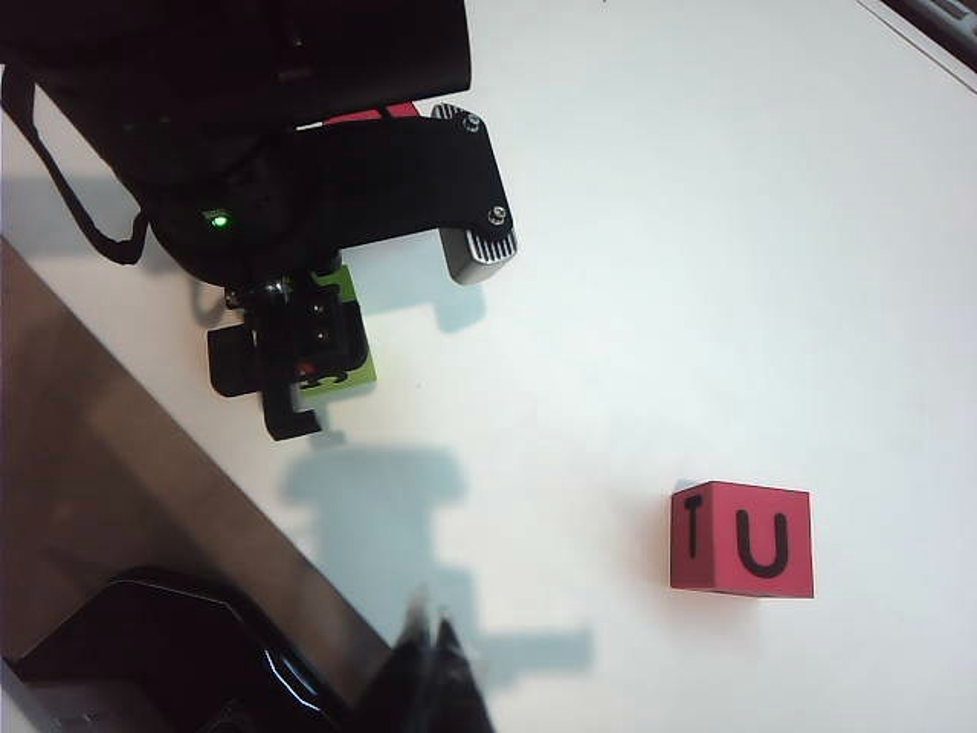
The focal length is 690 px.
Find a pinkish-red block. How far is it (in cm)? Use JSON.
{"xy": [741, 538], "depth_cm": 33.3}
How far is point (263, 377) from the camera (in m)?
0.24
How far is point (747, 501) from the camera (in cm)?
33.9
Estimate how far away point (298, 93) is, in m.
0.18
